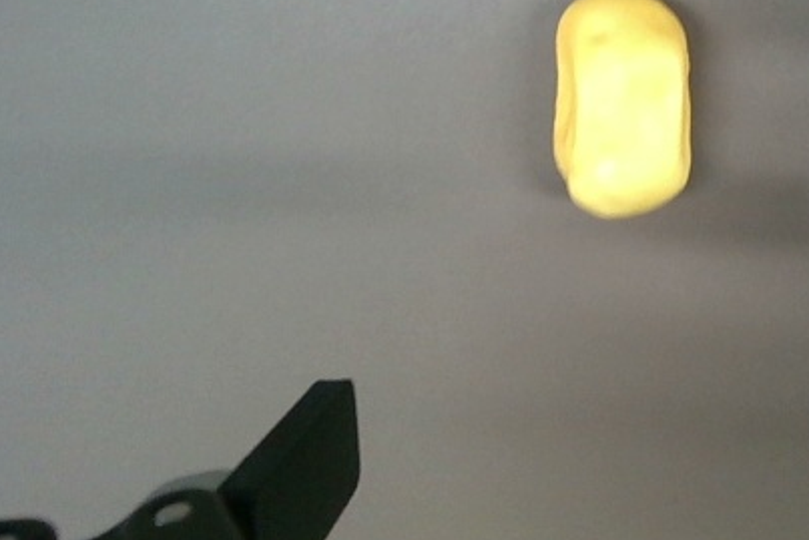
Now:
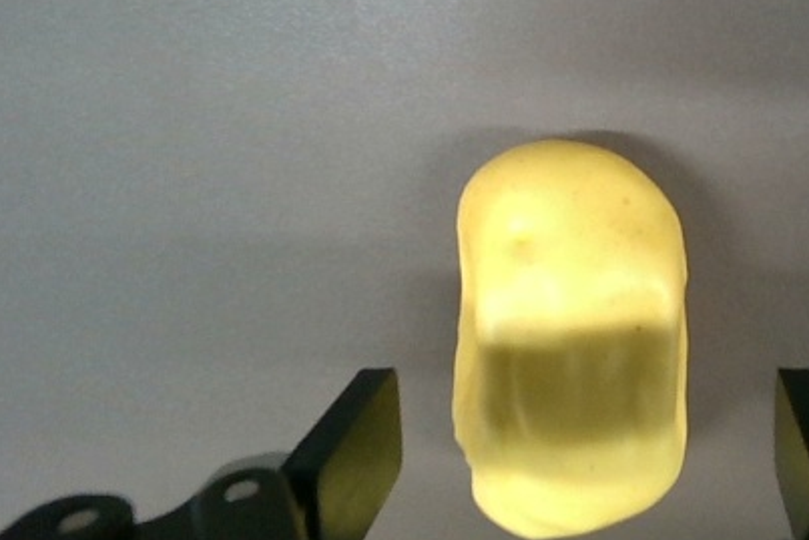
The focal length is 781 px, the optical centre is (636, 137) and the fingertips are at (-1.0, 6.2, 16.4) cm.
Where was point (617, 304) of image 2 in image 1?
[650, 63]
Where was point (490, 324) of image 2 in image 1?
[580, 79]
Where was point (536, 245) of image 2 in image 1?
[607, 36]
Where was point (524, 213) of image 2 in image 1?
[600, 21]
